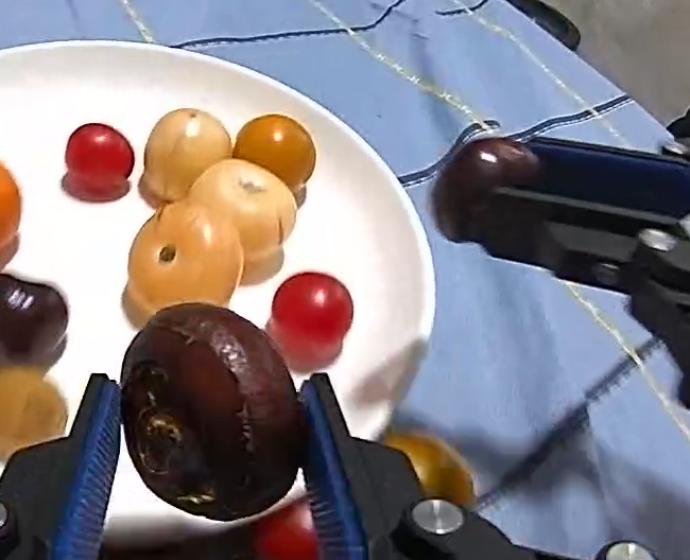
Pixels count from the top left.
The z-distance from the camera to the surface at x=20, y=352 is 19 cm.
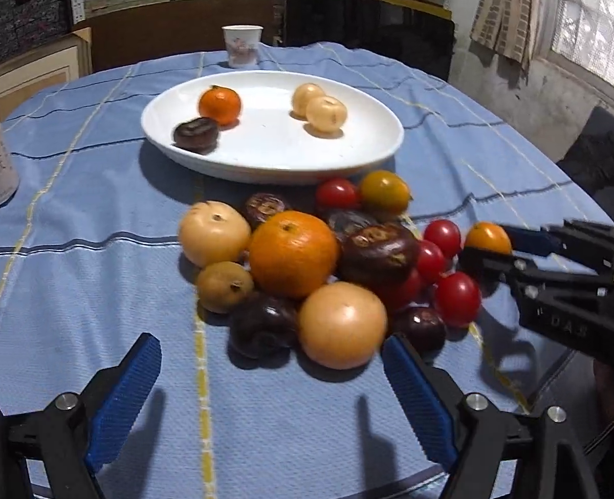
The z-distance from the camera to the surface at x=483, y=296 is 19 cm.
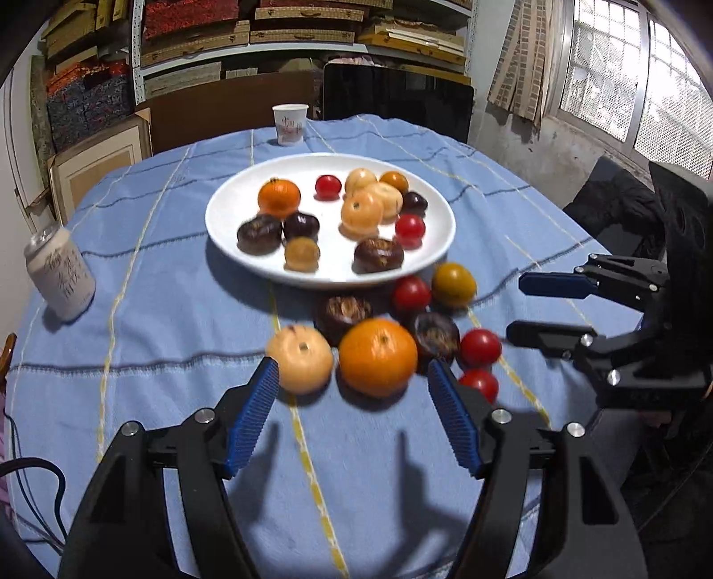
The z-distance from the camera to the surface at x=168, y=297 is 20 cm.
